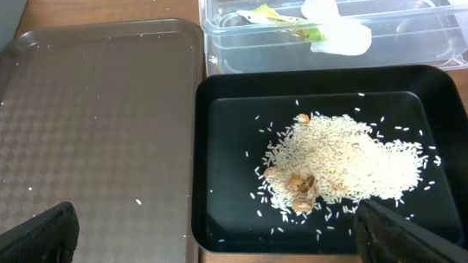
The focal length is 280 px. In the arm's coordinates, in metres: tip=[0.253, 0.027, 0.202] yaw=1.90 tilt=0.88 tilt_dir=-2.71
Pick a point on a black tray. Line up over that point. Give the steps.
Black tray: pixel (412, 95)
Going straight down, the gripper lands at: (235, 247)
Error right in the image ~ 0.212 m
Error up in the image ~ 0.163 m
Image right, in the arm's axes = (cos(yaw), sin(yaw)) = (cos(1.90), sin(1.90)) = (-0.323, 0.946)
Image up, in the arm's axes = (-sin(yaw), cos(yaw)) = (-0.946, -0.323)
Move = error right * image right + error up * image up = 0.212 * (-0.323, 0.946) + 0.163 * (-0.946, -0.323) = (-0.223, 0.148) m
New position = tip + move = (0.253, 0.027) + (-0.223, 0.148) = (0.030, 0.175) m
Length of the move = sqrt((-0.223)**2 + 0.148**2) = 0.268 m
Lined up before the move (within 0.02 m)? 0.268 >= 0.02, so no
